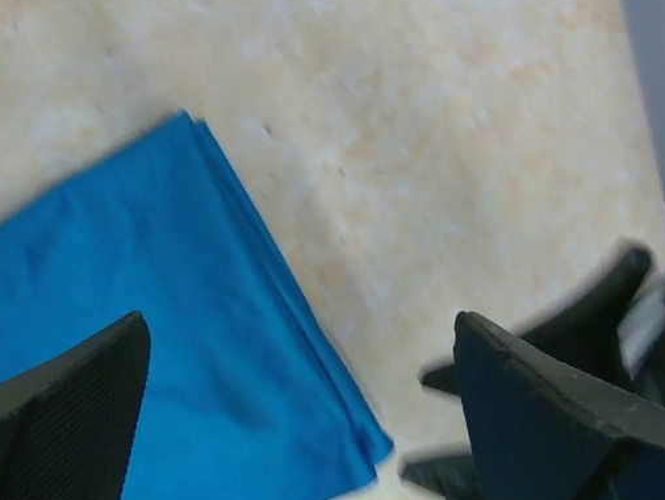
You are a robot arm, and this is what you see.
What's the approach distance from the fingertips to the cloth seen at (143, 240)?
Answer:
Roughly 0.111 meters.
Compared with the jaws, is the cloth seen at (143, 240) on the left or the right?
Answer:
Left.
